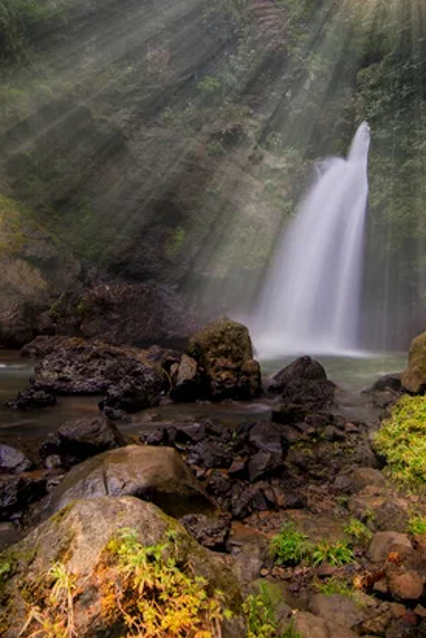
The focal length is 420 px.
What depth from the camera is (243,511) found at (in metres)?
5.00

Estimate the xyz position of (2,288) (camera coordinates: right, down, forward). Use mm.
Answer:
(-7651, -1205, 15609)

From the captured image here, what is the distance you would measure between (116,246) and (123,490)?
643 inches

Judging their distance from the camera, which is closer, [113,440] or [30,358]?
[113,440]

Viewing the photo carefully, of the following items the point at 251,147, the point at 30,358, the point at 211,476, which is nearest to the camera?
the point at 211,476

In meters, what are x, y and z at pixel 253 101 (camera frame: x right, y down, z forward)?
(2.07, -11.22, 20.09)

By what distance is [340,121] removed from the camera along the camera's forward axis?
20065 millimetres

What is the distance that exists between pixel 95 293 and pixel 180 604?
14063 mm

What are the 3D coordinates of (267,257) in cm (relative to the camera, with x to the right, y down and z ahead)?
(267, -308, 2013)

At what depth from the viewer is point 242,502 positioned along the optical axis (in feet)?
16.7

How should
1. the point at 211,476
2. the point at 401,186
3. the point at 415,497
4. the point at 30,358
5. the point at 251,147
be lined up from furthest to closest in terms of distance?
the point at 251,147 > the point at 401,186 > the point at 30,358 > the point at 211,476 > the point at 415,497

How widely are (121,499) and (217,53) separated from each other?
22913mm

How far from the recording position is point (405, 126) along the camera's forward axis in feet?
54.6

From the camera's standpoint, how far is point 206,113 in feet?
63.6

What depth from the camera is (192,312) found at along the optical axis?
64.9 ft

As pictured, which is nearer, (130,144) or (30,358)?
(30,358)

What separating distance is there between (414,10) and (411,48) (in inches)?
58.2

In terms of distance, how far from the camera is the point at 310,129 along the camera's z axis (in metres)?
20.3

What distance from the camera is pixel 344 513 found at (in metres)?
4.83

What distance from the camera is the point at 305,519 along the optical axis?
4788mm

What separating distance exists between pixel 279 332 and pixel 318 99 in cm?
1223

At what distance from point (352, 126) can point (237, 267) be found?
9384 millimetres

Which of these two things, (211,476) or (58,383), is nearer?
(211,476)
